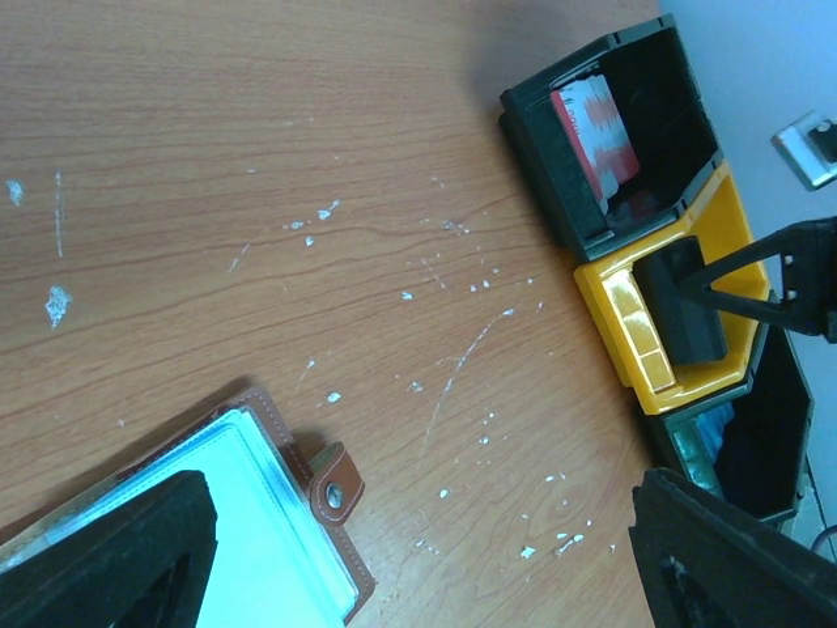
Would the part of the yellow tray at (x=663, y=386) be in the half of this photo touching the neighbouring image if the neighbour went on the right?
Yes.
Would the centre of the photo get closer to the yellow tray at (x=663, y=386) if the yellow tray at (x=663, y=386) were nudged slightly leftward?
Yes.
